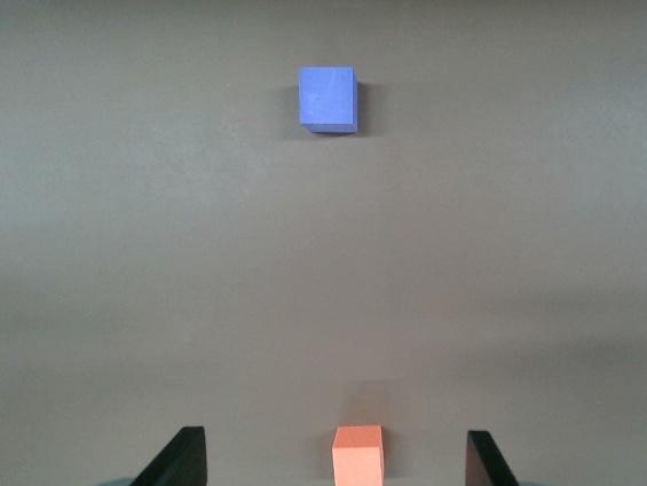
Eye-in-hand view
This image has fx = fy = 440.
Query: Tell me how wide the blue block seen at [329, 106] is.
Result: 0.062 m
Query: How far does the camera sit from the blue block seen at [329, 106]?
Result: 0.488 m
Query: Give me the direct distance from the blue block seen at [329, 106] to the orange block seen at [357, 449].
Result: 0.415 m
